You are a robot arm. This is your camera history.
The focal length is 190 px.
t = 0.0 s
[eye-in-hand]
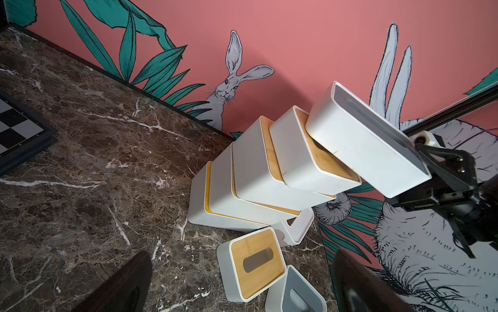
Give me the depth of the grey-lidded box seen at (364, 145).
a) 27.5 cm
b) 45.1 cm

a) 27.5 cm

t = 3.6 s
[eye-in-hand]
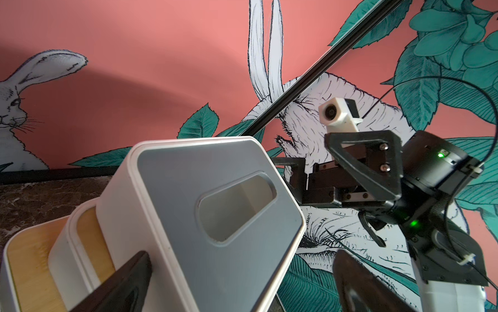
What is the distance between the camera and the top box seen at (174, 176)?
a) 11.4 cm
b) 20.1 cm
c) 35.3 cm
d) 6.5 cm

a) 11.4 cm

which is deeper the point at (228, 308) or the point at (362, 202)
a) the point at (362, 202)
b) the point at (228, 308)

a) the point at (362, 202)

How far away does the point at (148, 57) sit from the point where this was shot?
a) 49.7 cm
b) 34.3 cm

b) 34.3 cm

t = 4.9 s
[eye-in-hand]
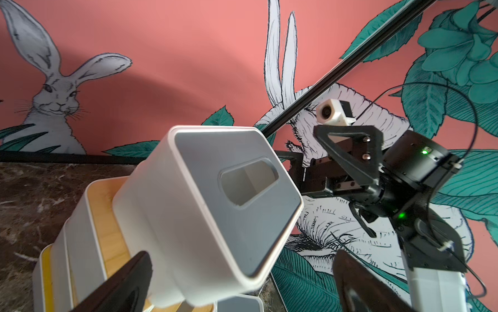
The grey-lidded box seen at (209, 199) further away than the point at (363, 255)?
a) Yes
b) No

b) No

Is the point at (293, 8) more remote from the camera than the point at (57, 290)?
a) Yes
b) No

a) Yes

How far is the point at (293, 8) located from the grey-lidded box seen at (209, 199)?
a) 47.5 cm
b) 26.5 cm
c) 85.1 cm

a) 47.5 cm

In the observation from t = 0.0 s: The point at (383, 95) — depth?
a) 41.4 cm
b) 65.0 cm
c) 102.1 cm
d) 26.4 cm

b) 65.0 cm

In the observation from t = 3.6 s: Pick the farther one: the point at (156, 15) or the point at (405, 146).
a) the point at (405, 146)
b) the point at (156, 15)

b) the point at (156, 15)

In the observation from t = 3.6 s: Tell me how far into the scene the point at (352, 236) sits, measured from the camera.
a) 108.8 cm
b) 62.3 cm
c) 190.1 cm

b) 62.3 cm

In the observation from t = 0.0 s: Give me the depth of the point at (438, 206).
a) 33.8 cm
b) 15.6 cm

a) 33.8 cm

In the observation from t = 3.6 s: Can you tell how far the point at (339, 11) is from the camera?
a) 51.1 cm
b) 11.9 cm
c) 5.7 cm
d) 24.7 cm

a) 51.1 cm

